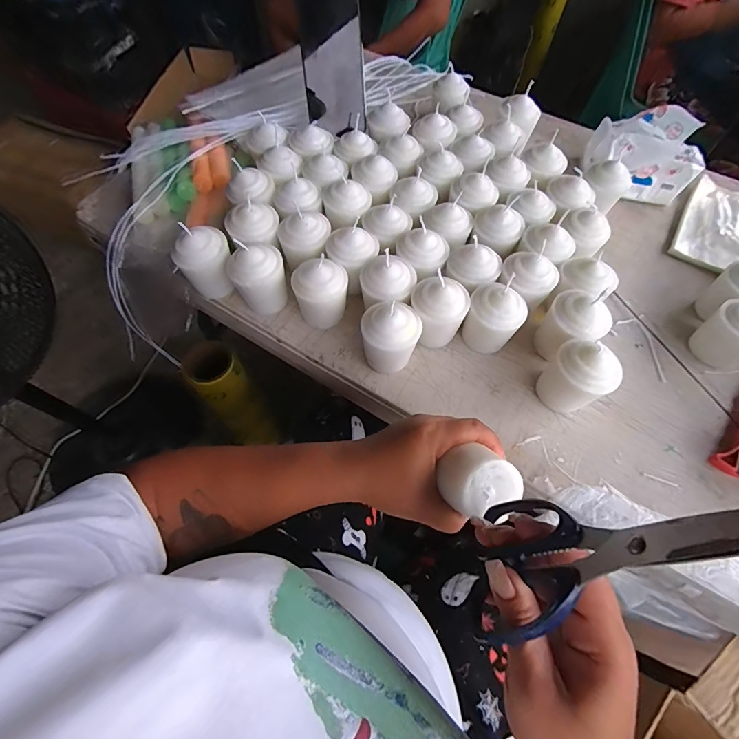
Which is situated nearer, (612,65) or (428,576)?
(428,576)

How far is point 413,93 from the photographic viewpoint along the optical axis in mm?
688

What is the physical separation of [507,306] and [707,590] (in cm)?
29.4

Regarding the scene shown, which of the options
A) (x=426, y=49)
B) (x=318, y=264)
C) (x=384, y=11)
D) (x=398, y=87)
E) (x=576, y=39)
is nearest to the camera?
(x=318, y=264)

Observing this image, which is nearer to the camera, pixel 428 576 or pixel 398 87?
pixel 428 576

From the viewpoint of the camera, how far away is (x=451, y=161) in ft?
1.606

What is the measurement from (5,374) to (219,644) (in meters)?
0.691

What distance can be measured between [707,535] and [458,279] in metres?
0.319

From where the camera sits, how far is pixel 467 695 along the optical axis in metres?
0.372

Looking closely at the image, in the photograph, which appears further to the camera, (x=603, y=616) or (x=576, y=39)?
(x=576, y=39)

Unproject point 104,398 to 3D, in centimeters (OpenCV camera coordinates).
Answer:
(-78.5, 8.7, 117.7)

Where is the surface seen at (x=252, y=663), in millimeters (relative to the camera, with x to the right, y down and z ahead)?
(-58, 146, 197)

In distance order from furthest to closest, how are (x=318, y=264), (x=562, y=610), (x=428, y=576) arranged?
(x=428, y=576), (x=318, y=264), (x=562, y=610)

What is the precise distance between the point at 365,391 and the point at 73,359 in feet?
4.007

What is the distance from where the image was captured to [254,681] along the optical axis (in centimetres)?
19.2

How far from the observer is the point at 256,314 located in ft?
1.480

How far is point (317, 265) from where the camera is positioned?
390 millimetres

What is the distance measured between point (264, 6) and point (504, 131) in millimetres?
1229

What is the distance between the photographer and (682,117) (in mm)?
523

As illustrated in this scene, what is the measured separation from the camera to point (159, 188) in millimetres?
501

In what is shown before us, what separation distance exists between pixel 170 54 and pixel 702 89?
1632mm

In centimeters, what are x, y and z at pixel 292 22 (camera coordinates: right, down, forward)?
(-26.1, -118.1, 134.9)

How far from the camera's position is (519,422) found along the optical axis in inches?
15.67
